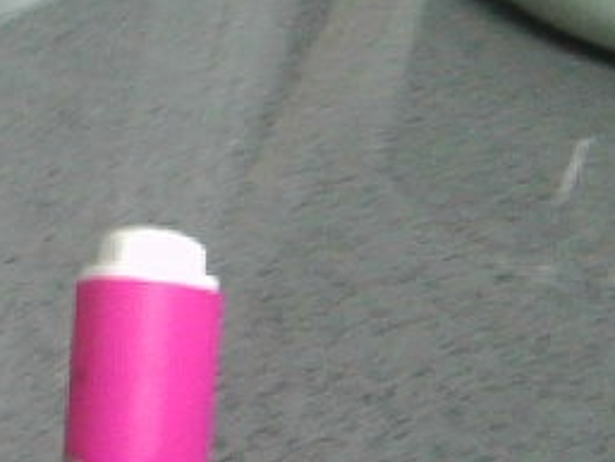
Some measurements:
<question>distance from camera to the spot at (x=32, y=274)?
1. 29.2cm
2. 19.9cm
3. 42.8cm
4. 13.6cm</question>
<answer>3</answer>
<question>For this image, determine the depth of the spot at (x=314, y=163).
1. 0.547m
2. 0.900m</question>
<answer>1</answer>
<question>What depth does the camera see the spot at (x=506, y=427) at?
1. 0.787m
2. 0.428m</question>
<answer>2</answer>
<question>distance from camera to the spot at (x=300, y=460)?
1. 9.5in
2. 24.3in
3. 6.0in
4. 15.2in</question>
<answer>4</answer>
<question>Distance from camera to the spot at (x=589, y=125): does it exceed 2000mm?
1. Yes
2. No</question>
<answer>2</answer>
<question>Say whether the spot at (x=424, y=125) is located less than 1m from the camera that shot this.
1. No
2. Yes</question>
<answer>2</answer>
